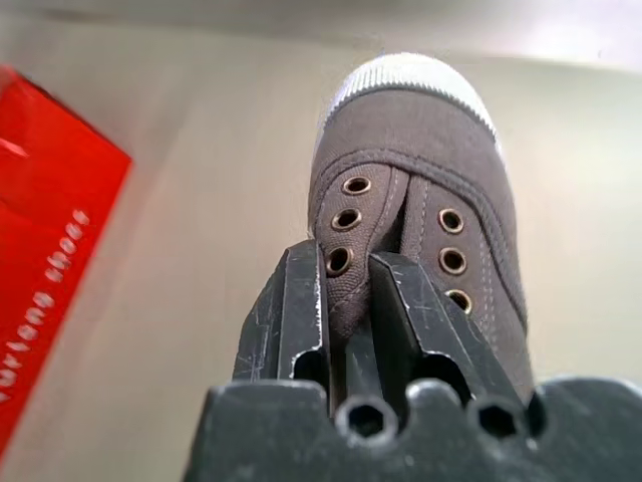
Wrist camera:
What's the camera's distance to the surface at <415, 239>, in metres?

around 0.101 metres

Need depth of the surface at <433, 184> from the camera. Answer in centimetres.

around 11.0 centimetres

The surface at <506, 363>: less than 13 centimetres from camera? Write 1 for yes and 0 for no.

1

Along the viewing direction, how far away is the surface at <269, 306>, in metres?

around 0.074 metres

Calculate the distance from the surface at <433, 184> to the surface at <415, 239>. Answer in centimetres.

around 1.9 centimetres

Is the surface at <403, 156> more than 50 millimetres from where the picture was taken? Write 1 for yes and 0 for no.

1

